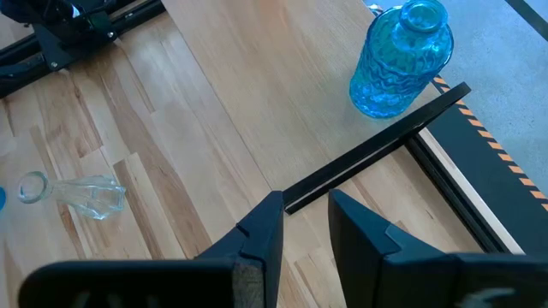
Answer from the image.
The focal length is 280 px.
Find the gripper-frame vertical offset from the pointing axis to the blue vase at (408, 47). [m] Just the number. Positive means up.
0.058
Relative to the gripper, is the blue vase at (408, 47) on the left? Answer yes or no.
No.
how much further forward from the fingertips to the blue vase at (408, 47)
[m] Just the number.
0.109
